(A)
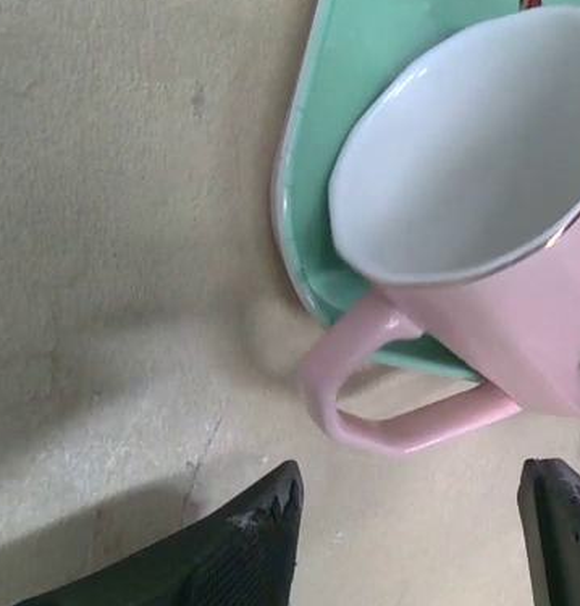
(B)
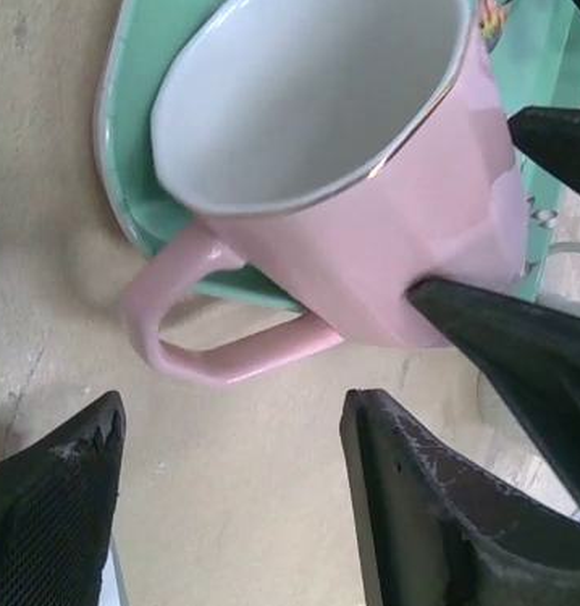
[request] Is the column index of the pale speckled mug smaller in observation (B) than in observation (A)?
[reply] yes
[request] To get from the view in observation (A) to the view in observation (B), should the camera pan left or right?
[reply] right
